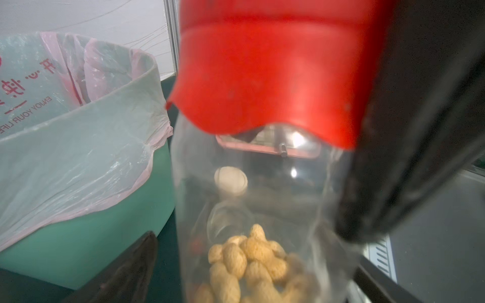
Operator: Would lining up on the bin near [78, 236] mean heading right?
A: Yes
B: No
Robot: B
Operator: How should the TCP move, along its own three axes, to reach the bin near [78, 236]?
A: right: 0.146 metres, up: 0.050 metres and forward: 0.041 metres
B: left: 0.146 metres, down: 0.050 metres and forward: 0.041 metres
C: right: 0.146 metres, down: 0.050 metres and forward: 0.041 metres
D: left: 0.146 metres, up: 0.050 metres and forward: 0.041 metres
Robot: B
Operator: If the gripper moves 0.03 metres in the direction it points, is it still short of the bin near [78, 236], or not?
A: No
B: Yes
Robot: B
